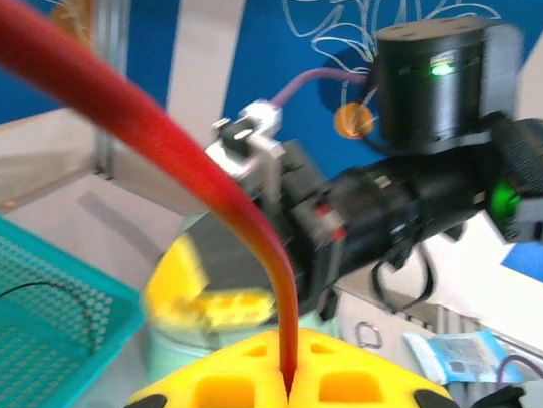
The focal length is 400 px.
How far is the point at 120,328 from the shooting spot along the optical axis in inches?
15.50

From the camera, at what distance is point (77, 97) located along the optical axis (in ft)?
0.11

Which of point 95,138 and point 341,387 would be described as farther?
point 95,138

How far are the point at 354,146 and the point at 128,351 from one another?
44.6 cm

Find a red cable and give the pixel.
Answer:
(213, 180)

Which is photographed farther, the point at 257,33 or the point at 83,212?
the point at 83,212

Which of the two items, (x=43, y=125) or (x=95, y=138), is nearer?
(x=43, y=125)

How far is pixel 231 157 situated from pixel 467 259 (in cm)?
55.6

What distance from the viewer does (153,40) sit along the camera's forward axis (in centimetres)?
70.2

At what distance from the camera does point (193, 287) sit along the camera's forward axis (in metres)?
0.18

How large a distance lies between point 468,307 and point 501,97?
0.60 m

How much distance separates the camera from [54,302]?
46.6 centimetres

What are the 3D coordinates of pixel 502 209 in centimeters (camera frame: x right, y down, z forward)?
(12.7, 0.3, 21.1)

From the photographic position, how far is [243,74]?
668 mm

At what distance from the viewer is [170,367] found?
0.43 m

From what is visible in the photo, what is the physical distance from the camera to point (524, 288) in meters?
0.64

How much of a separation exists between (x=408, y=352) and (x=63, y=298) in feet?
1.59

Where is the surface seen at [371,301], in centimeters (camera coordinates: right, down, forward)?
(17.4, 16.9, 67.7)
